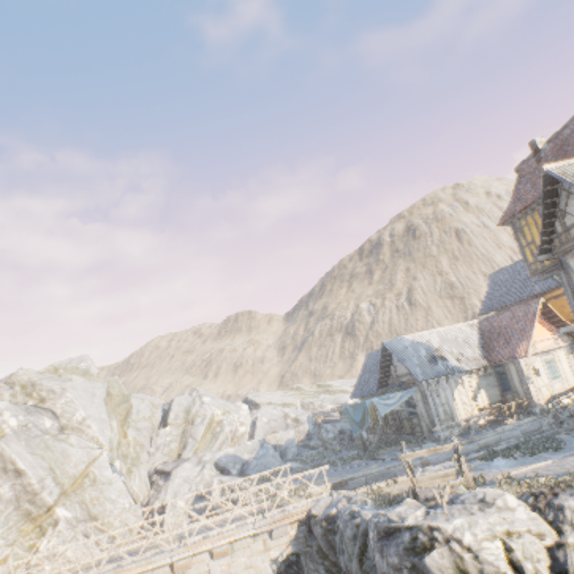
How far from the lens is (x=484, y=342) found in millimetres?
33322

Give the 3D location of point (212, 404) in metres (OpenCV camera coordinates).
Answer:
(-6.28, 9.85, 41.72)

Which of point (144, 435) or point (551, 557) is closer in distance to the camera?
point (551, 557)

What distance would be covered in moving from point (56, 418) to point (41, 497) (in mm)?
7041

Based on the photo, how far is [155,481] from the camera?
35096mm

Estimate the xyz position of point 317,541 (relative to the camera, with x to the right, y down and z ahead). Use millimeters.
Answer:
(1016, 8966, 17553)

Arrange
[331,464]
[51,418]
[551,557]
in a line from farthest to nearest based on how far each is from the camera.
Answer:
[51,418] > [331,464] > [551,557]

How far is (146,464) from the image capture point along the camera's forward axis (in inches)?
1438

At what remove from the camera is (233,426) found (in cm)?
3984

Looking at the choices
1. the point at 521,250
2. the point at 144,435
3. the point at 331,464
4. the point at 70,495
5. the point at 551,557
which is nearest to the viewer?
the point at 551,557

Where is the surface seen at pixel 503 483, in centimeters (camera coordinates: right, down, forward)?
(626, 573, 1478)

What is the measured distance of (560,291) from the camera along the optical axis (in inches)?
1299

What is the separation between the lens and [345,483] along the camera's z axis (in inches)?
898

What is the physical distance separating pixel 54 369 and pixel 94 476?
1154cm

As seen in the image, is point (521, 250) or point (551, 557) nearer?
point (551, 557)

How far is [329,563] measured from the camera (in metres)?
17.5

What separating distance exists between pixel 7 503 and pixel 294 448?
1996cm

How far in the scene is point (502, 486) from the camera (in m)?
15.2

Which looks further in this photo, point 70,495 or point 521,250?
point 70,495

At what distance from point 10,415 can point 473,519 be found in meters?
31.0

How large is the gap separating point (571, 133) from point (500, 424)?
51.2ft

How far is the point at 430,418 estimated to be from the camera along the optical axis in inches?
1177

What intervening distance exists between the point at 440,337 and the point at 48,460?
26690 mm
